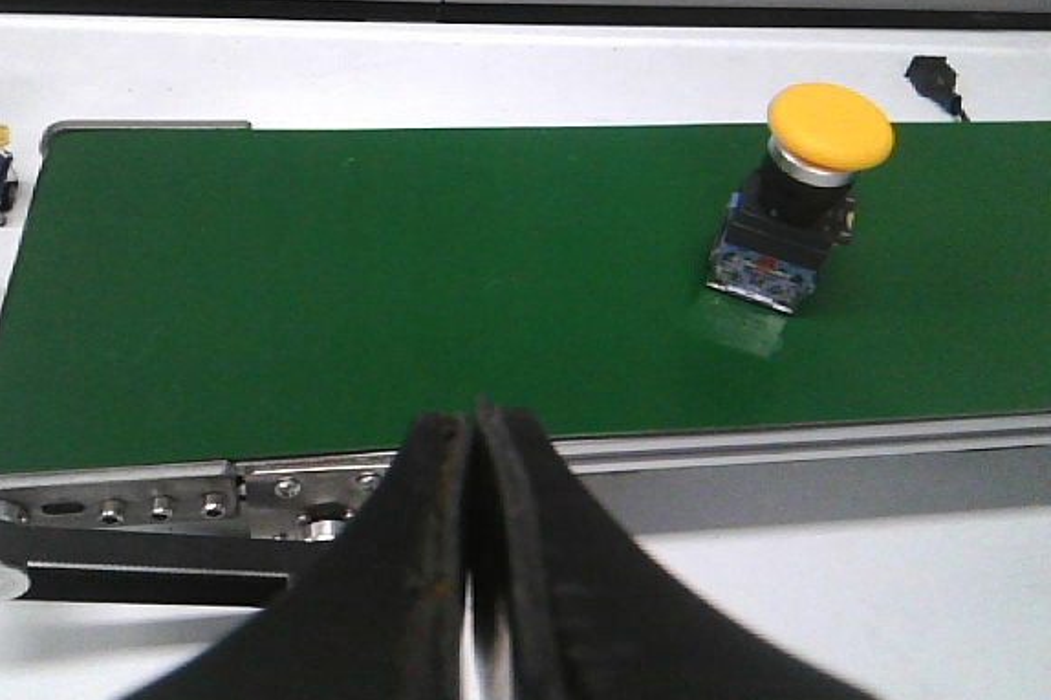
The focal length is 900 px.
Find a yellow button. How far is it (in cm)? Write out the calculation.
Position in the image: (828, 125)
Opposite edges: (771, 102), (890, 150)
Size in the image = √((890 - 771)² + (150 - 102)²) = 128 px
Physical size ≈ 3.9 cm
Depth = focal length · physical size / size in the image = 900 · 3.9 / 128 = 27.4 cm
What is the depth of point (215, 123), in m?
0.36
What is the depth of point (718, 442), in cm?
29.0
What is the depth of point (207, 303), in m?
0.30
